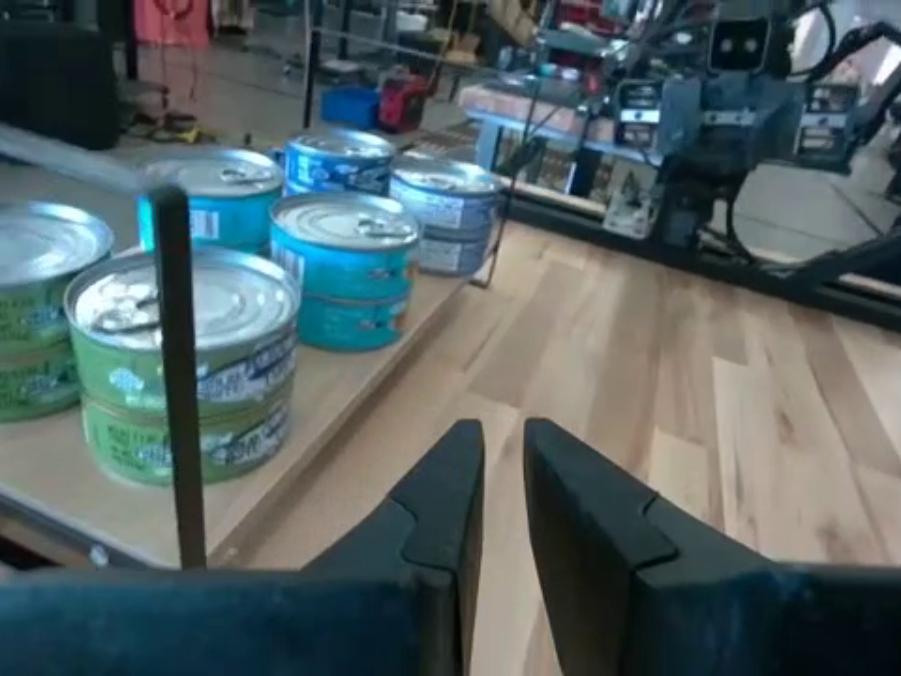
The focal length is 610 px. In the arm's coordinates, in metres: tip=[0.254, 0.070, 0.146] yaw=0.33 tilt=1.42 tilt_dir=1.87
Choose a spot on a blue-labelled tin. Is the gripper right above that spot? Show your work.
Blue-labelled tin: pixel (346, 233)
Going straight down, the gripper lands: below the picture
Offset right in the picture ≈ -0.060 m
Offset up in the picture ≈ 0.226 m
Picture right, in the arm's axes = (cos(yaw), sin(yaw)) = (cos(0.33), sin(0.33)) = (0.946, 0.324)
Picture up, in the arm's axes = (-sin(yaw), cos(yaw)) = (-0.324, 0.946)
Move = offset right × picture right + offset up × picture up = -0.060 × (0.946, 0.324) + 0.226 × (-0.324, 0.946) = (-0.130, 0.194) m
New position = tip + move = (0.254, 0.070) + (-0.130, 0.194) = (0.124, 0.264) m
Distance to move = √((-0.130)² + 0.194²) = 0.234 m
Lined up (within 0.02 m)? 0.234 ≥ 0.02, so no
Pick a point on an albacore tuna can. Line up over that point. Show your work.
Albacore tuna can: pixel (229, 179)
Going straight down, the gripper lands: below the picture
Offset right in the picture ≈ -0.139 m
Offset up in the picture ≈ 0.281 m
Picture right, in the arm's axes = (cos(yaw), sin(yaw)) = (cos(0.33), sin(0.33)) = (0.946, 0.324)
Picture up, in the arm's axes = (-sin(yaw), cos(yaw)) = (-0.324, 0.946)
Move = offset right × picture right + offset up × picture up = -0.139 × (0.946, 0.324) + 0.281 × (-0.324, 0.946) = (-0.223, 0.221) m
New position = tip + move = (0.254, 0.070) + (-0.223, 0.221) = (0.031, 0.291) m
Distance to move = √((-0.223)² + 0.221²) = 0.314 m
Already lined up (within 0.02 m)? 0.314 ≥ 0.02, so no
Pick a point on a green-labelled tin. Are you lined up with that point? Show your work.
Green-labelled tin: pixel (12, 387)
Going straight down, the gripper lands: below the picture
Offset right in the picture ≈ -0.174 m
Offset up in the picture ≈ 0.116 m
Picture right, in the arm's axes = (cos(yaw), sin(yaw)) = (cos(0.33), sin(0.33)) = (0.946, 0.324)
Picture up, in the arm's axes = (-sin(yaw), cos(yaw)) = (-0.324, 0.946)
Move = offset right × picture right + offset up × picture up = -0.174 × (0.946, 0.324) + 0.116 × (-0.324, 0.946) = (-0.202, 0.053) m
New position = tip + move = (0.254, 0.070) + (-0.202, 0.053) = (0.052, 0.123) m
Distance to move = √((-0.202)² + 0.053²) = 0.209 m
Lined up (within 0.02 m)? 0.209 ≥ 0.02, so no
